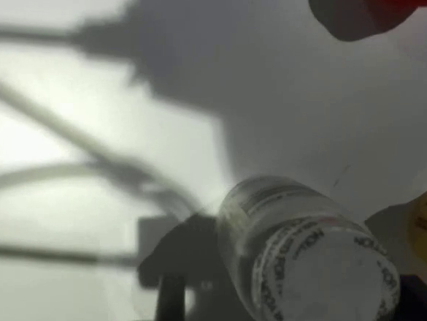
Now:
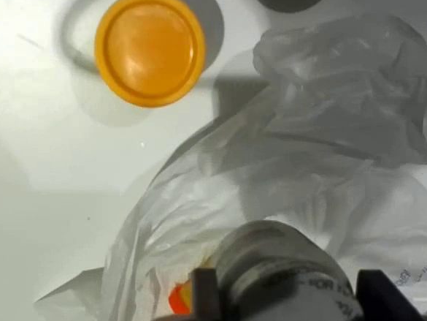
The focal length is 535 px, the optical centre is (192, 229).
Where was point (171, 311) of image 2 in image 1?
out of view
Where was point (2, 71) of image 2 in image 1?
hidden
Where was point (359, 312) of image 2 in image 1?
on the gripper
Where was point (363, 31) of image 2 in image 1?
out of view
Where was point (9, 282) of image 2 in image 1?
out of view
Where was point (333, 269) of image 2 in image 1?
moved
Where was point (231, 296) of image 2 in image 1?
moved
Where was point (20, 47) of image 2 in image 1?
hidden
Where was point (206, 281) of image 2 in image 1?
on the gripper
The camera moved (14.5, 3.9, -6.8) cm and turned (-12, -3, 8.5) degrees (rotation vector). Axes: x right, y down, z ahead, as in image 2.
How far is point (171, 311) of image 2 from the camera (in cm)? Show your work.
Same point in image 1: out of view, so can't triangulate
Estimated depth ≈ 34.1 cm
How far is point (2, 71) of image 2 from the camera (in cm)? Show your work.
Same point in image 1: hidden, so can't triangulate
Estimated depth ≈ 29.5 cm
